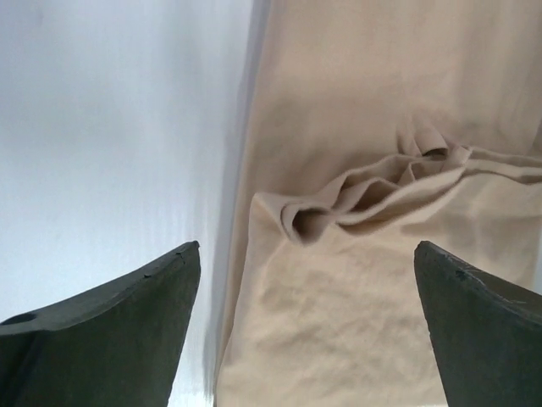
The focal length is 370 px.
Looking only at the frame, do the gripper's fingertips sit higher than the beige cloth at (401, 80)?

no

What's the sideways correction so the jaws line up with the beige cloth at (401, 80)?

right 6.0 centimetres

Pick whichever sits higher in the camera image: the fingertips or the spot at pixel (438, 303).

the fingertips

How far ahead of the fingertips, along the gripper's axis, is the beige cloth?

12.9 centimetres

